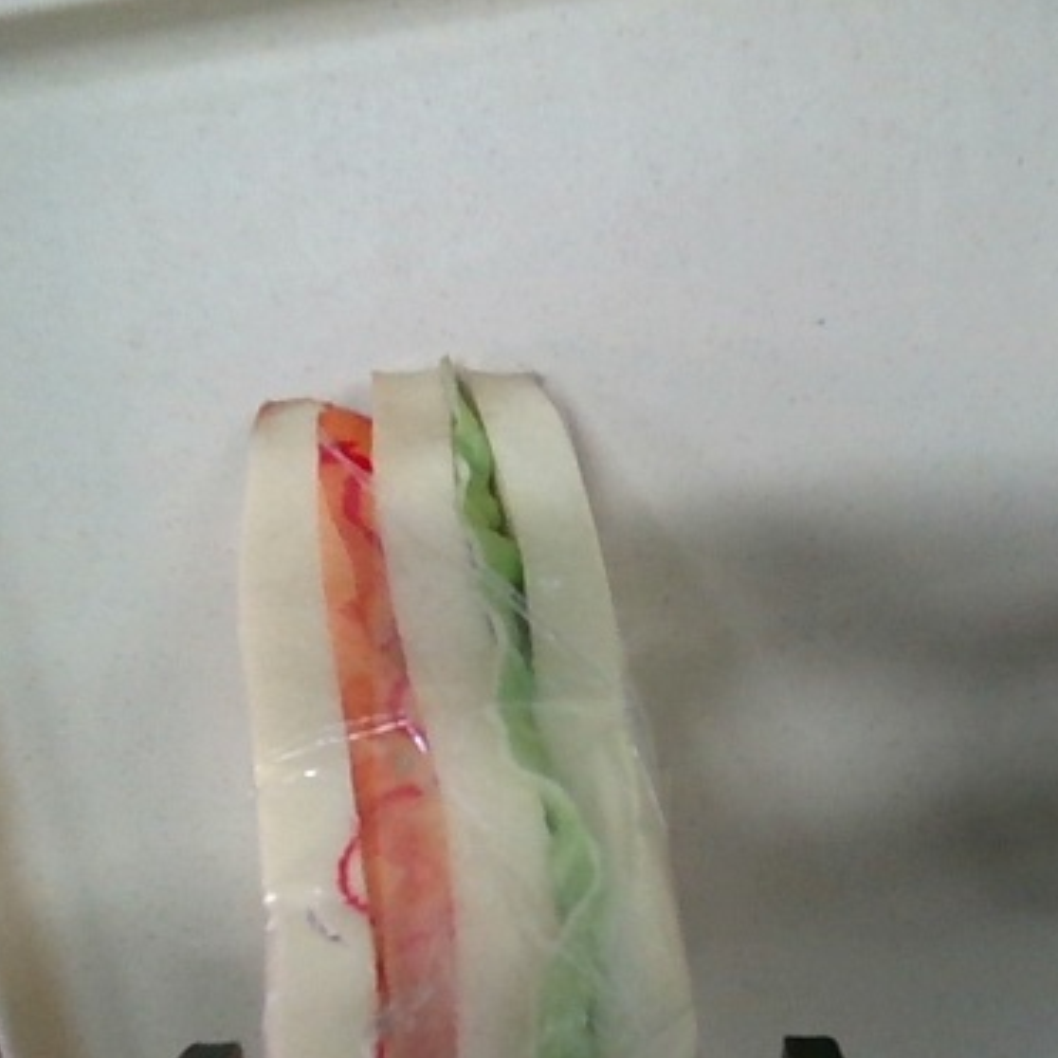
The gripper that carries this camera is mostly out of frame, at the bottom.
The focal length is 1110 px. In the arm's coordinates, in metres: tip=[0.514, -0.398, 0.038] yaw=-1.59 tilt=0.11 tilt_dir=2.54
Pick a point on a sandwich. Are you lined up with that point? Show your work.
Sandwich: at (465, 880)
Spot straight below the gripper: (529, 908)
Offset right in the picture ~ 0.001 m
Offset up in the picture ~ 0.038 m
Picture right, in the arm's axes = (cos(yaw), sin(yaw)) = (cos(-1.59), sin(-1.59)) = (-0.019, -1.000)
Picture up, in the arm's axes = (-sin(yaw), cos(yaw)) = (1.000, -0.019)
Move = offset right * picture right + offset up * picture up = 0.001 * (-0.019, -1.000) + 0.038 * (1.000, -0.019) = (0.038, -0.002) m
Goal = tip + move = (0.514, -0.398) + (0.038, -0.002) = (0.552, -0.400) m
Distance to move = sqrt(0.038**2 + (-0.002)**2) = 0.038 m
Lined up (within 0.02 m)? 0.038 >= 0.02, so no
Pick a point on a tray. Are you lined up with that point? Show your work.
Tray: at (948, 311)
Spot straight below the gripper: (529, 908)
Offset right in the picture ~ 0.067 m
Offset up in the picture ~ 0.101 m
Picture right, in the arm's axes = (cos(yaw), sin(yaw)) = (cos(-1.59), sin(-1.59)) = (-0.019, -1.000)
Picture up, in the arm's axes = (-sin(yaw), cos(yaw)) = (1.000, -0.019)
Move = offset right * picture right + offset up * picture up = 0.067 * (-0.019, -1.000) + 0.101 * (1.000, -0.019) = (0.100, -0.069) m
Goal = tip + move = (0.514, -0.398) + (0.100, -0.069) = (0.614, -0.467) m
Distance to move = sqrt(0.100**2 + (-0.069)**2) = 0.121 m
Lined up (within 0.02 m)? 0.121 >= 0.02, so no
